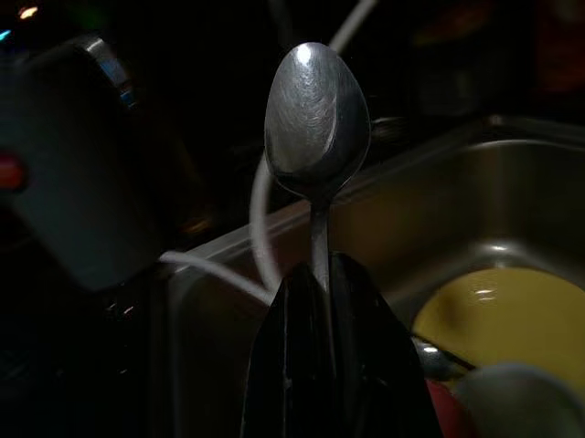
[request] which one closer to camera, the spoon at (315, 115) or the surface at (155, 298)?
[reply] the spoon at (315, 115)
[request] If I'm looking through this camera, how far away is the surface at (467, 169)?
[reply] ~43.3 cm
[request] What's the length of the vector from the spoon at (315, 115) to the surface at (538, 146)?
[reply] ~37.5 cm
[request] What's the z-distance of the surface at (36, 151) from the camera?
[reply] ~34.8 cm
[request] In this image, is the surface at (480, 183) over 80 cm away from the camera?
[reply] no
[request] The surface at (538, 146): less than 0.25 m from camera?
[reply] no
